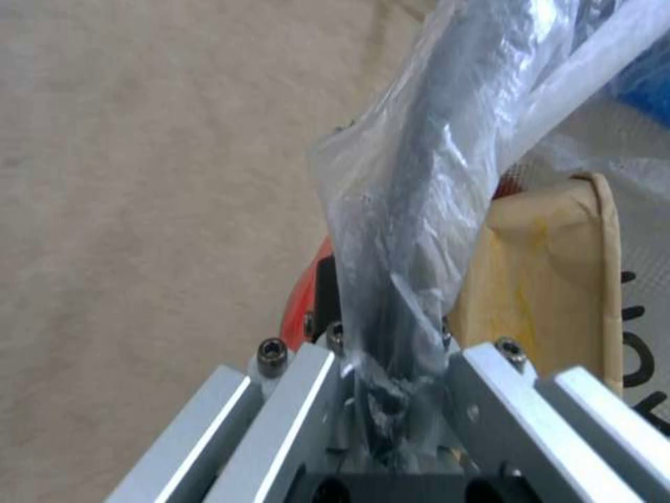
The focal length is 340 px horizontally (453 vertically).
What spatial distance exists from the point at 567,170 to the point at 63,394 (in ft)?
1.433

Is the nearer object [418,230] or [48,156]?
[418,230]

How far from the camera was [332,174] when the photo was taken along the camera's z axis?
0.115m

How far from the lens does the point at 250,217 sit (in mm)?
494

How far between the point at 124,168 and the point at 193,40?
0.807 feet

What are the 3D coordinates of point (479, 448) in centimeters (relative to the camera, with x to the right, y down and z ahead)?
(3.5, 3.6, 8.2)

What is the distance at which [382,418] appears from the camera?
9.2 centimetres

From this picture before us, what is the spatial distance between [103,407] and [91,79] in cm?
36.0

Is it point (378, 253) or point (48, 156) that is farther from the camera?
point (48, 156)

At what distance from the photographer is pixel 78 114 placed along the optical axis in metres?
0.461

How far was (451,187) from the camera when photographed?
9.1cm

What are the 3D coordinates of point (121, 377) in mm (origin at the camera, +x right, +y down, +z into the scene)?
(-225, 101, 357)

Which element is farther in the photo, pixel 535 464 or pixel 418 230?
pixel 418 230

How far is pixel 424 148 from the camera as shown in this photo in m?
0.092

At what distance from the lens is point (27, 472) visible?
0.302 meters

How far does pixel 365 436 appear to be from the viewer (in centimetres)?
9.5

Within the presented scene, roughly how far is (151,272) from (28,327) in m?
0.119
